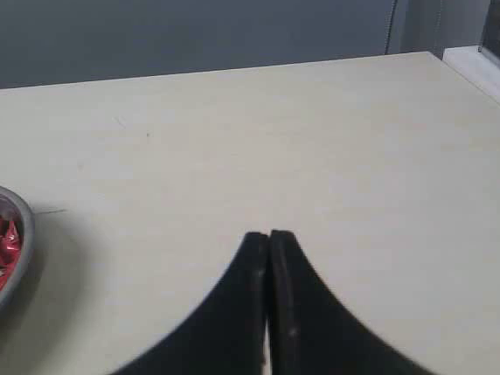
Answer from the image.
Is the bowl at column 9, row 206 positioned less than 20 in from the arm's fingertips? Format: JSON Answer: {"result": true}
